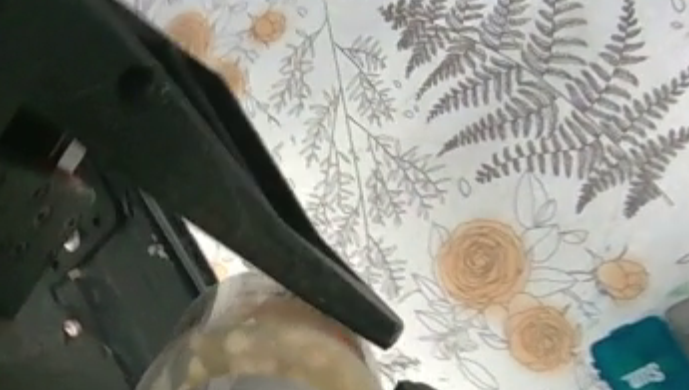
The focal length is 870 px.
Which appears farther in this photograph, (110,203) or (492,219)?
(110,203)

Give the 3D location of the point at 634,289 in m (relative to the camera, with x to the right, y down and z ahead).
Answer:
(0.113, 0.039, 0.371)

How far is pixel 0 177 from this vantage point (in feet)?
0.56

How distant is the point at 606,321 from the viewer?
373 mm

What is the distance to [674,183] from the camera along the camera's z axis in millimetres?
374

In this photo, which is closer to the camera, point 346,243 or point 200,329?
point 200,329

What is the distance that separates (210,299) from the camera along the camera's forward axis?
18.5 cm

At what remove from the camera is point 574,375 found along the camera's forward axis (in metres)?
0.37

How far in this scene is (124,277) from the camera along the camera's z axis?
18.94 inches

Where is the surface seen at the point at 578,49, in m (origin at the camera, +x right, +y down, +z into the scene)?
(0.096, -0.060, 0.402)

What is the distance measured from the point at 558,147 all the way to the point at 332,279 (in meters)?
0.24

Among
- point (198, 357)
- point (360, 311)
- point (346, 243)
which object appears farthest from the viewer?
point (346, 243)

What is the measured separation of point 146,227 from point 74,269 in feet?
0.19

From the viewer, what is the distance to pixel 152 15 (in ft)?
1.69

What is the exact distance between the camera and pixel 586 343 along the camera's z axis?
37.4 centimetres

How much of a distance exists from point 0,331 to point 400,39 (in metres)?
0.29

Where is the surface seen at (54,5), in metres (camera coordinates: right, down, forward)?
(-0.044, -0.029, 0.130)

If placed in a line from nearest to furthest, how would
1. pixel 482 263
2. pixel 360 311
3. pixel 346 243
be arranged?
pixel 360 311 < pixel 482 263 < pixel 346 243

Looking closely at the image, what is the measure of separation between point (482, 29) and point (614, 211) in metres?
0.10

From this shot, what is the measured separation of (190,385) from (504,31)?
12.24 inches

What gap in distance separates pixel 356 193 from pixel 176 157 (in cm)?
28.1

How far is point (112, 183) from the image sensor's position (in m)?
0.50
